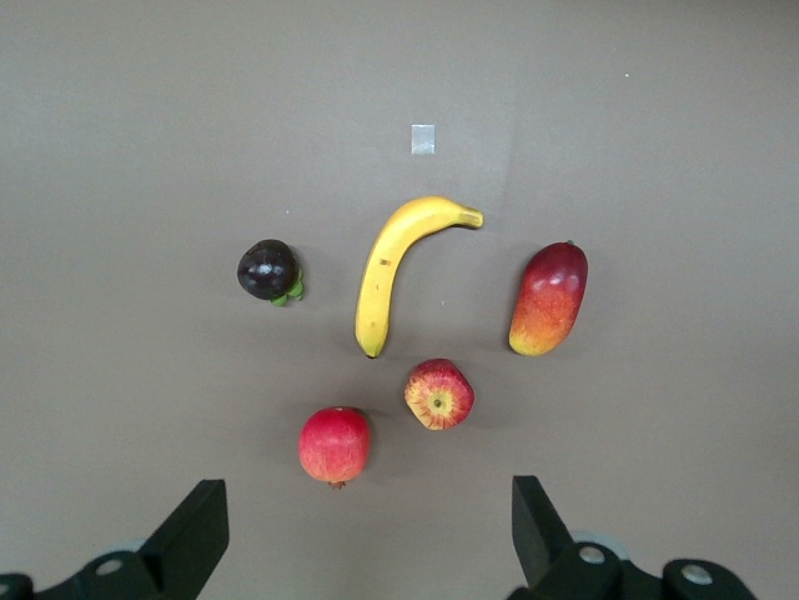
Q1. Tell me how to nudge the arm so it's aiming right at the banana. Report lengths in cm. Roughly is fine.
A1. right by 3 / up by 12

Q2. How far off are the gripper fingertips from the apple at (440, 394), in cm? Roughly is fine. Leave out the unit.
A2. 32

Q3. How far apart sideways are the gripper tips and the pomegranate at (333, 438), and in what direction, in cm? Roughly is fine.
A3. left by 6

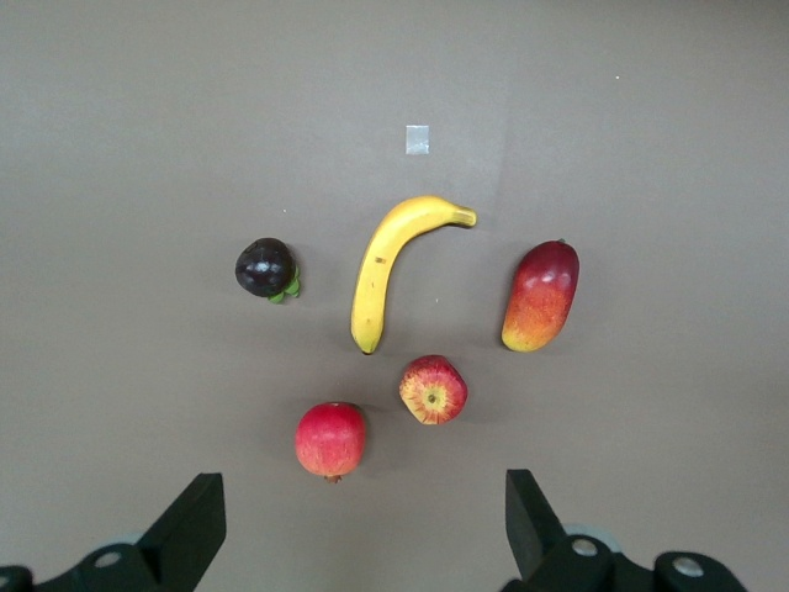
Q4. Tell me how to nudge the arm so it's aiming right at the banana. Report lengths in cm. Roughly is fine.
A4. right by 3 / up by 12

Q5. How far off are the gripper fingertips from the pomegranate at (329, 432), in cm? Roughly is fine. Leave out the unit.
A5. 34

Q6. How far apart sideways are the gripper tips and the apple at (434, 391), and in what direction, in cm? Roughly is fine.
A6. right by 5

